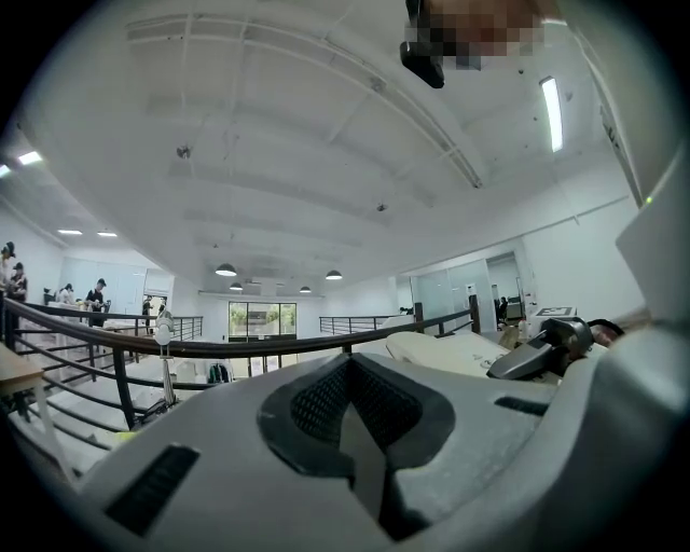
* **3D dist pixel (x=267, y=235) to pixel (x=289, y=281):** 12.2 ft
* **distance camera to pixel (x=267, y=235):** 15.4 ft
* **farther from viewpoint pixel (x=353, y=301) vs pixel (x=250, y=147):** pixel (x=353, y=301)
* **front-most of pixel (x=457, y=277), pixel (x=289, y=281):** pixel (x=457, y=277)
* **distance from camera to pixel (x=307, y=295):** 27.5 ft
